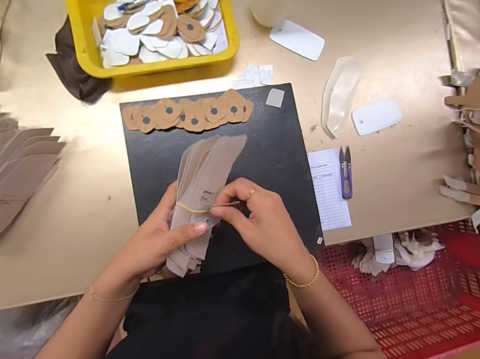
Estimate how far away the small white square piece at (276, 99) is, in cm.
41.4
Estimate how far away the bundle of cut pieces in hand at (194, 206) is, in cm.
30.0
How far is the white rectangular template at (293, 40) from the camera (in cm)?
44.6
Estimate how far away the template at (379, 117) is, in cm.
45.7
